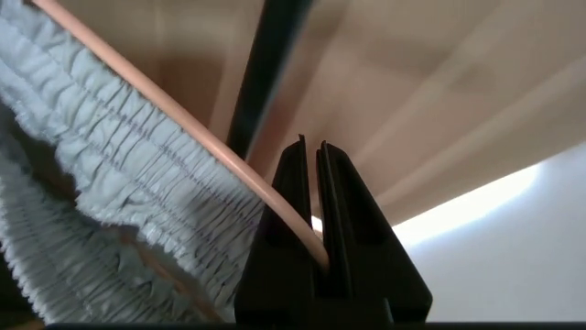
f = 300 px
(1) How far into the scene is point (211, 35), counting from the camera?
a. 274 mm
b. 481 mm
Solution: b
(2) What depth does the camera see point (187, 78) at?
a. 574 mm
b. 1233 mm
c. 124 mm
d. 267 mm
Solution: a
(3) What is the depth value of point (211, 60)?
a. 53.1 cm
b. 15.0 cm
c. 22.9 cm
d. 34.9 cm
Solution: a
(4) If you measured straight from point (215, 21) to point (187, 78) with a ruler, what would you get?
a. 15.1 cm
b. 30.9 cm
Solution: a
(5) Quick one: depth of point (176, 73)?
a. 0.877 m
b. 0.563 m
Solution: b
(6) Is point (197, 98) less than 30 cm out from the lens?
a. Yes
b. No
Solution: b
